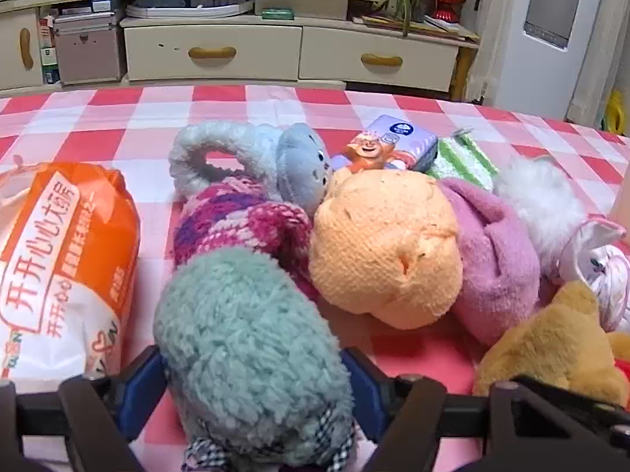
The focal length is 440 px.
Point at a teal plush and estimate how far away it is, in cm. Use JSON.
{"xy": [258, 378], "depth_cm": 10.8}
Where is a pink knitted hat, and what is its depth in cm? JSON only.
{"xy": [497, 296], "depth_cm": 16.2}
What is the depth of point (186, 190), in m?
0.259
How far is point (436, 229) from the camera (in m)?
0.165
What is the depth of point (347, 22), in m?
1.172
